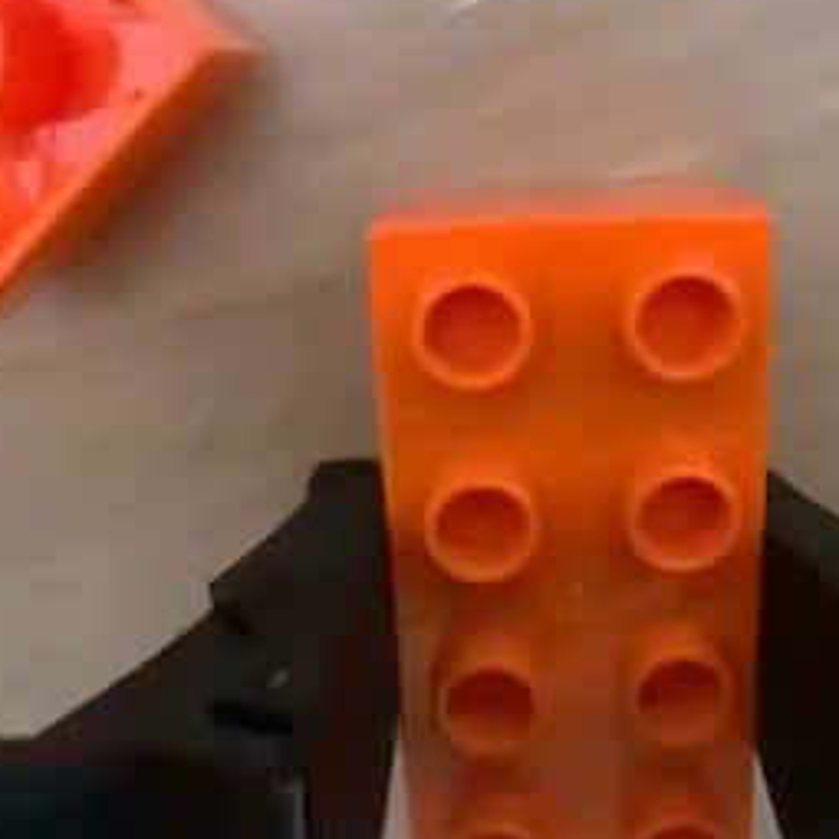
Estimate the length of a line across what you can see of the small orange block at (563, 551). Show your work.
Physical size ≈ 2.9 cm
Edges: (393, 551), (758, 551)
Size in pixels = 758 - 393 = 365 px
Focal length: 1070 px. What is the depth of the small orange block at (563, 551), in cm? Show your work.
Distance = focal length × physical size / size in pixels = 1070 × 2.9 / 365 = 8.5 cm
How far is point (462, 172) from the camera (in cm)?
9.8
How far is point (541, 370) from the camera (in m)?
0.082
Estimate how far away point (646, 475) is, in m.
0.083
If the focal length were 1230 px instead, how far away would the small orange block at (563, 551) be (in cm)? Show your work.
Distance = focal length × physical size / size in pixels = 1230 × 2.9 / 365 = 9.8 cm
